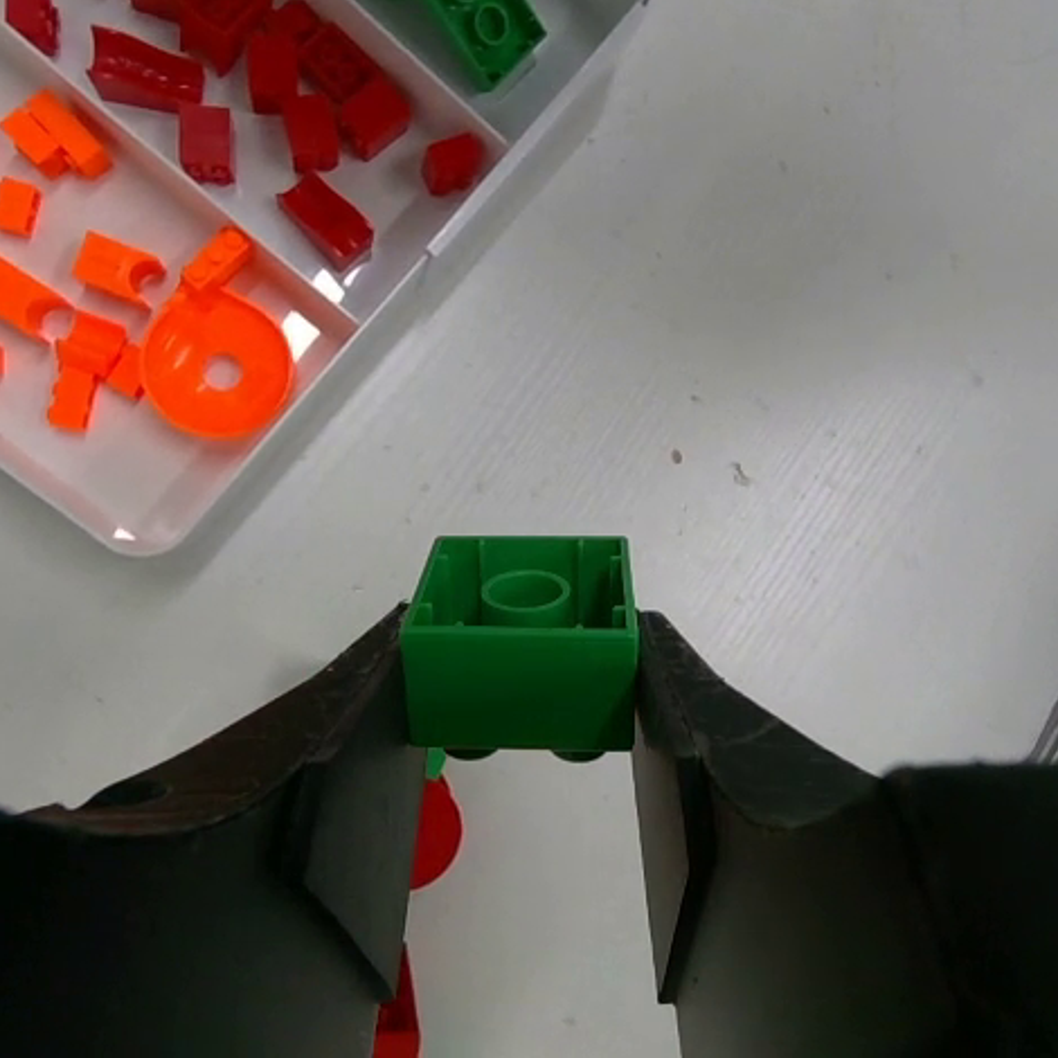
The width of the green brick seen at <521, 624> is 3 cm.
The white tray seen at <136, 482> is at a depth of 29 cm.
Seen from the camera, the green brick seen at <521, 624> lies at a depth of 13 cm.
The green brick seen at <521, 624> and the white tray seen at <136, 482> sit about 22 cm from each other.
